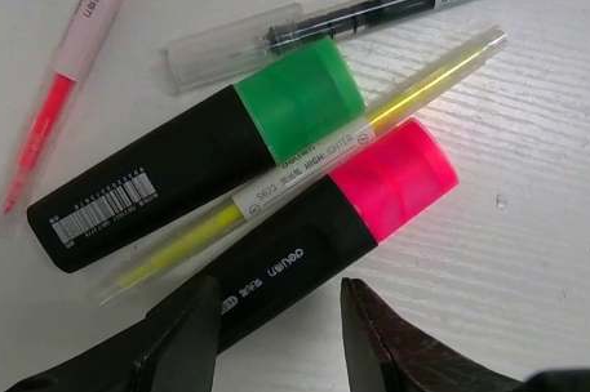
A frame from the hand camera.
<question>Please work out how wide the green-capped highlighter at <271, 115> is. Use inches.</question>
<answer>1.0 inches.</answer>
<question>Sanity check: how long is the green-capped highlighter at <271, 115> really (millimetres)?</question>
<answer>103 millimetres.</answer>
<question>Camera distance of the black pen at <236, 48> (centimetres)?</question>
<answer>15.3 centimetres.</answer>
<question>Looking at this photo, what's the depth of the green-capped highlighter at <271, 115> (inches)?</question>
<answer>5.7 inches.</answer>
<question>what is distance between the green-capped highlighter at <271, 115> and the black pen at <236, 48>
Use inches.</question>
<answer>1.0 inches.</answer>
